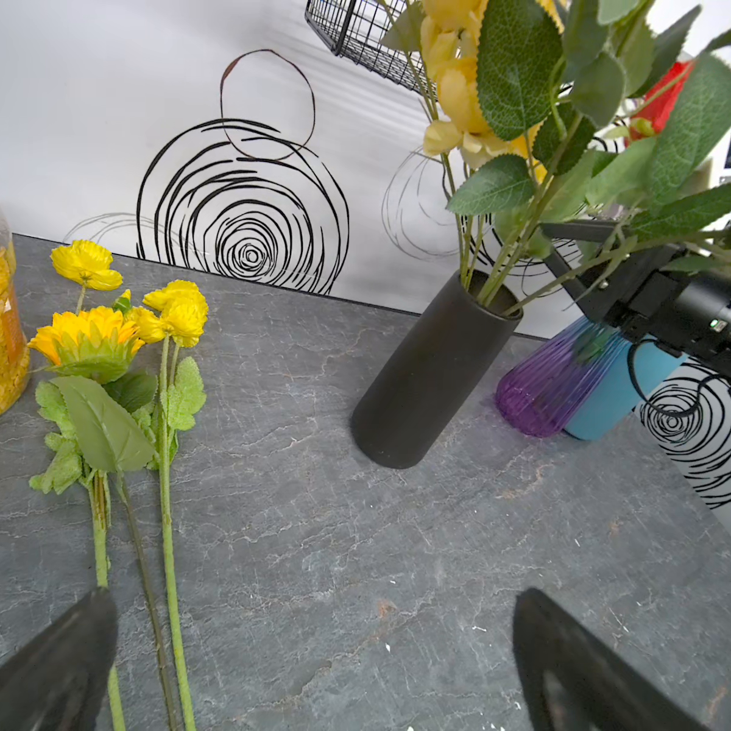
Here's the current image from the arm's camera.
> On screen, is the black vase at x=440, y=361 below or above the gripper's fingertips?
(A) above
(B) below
A
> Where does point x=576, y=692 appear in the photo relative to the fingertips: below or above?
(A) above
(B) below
B
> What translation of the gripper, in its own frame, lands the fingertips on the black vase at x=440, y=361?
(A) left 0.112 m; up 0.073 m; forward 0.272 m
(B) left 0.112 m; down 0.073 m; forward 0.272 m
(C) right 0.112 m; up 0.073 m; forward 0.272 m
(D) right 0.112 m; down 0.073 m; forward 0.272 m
D
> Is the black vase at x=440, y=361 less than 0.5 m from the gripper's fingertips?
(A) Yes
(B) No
A
